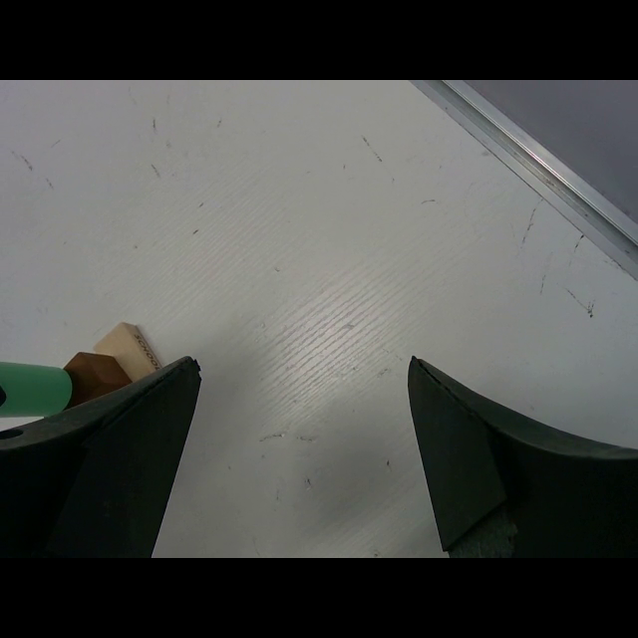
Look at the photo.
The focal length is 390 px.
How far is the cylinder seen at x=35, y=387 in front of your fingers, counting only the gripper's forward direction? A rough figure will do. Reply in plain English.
About 0.02 metres along the axis.
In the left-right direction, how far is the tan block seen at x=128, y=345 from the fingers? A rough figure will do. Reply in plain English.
0.13 metres left or so.
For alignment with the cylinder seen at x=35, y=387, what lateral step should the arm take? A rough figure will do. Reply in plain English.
Close to 0.15 metres left.
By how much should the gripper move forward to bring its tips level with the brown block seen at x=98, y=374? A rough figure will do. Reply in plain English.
0.05 metres or so.
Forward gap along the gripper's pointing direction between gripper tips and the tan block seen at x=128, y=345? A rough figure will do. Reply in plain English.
Around 0.08 metres forward.
